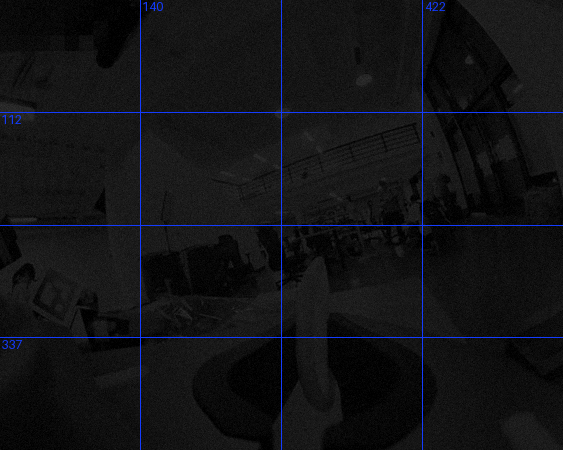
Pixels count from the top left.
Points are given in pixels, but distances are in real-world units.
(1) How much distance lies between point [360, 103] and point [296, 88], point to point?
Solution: 2.36 meters
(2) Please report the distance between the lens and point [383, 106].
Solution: 5.23 meters
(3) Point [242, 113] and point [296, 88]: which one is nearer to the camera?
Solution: point [296, 88]
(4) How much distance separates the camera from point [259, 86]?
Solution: 4.84 meters
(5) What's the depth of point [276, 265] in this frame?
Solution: 2.84 meters
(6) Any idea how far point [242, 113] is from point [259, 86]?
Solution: 1.30 meters
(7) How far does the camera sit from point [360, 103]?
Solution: 5.37 meters
